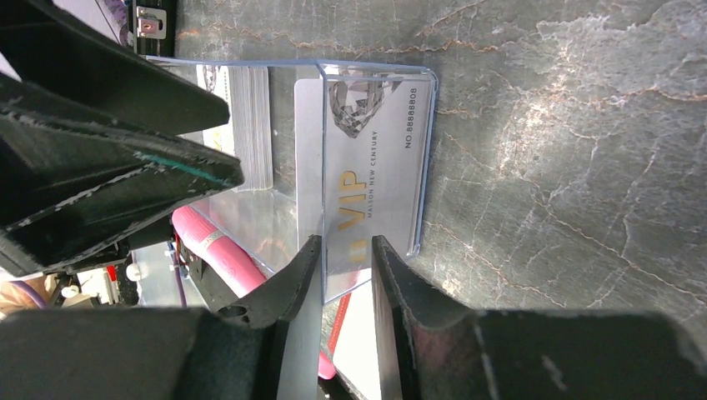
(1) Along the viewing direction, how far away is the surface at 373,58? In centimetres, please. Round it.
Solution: Estimated at 18 centimetres.
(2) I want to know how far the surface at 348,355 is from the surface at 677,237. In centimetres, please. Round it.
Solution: I get 20 centimetres.
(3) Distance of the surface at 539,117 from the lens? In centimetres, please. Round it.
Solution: It's 13 centimetres away.
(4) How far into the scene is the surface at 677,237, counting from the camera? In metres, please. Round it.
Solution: Approximately 0.11 metres.
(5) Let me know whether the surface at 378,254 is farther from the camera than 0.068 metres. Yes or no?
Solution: yes
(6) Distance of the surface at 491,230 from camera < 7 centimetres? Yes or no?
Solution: no
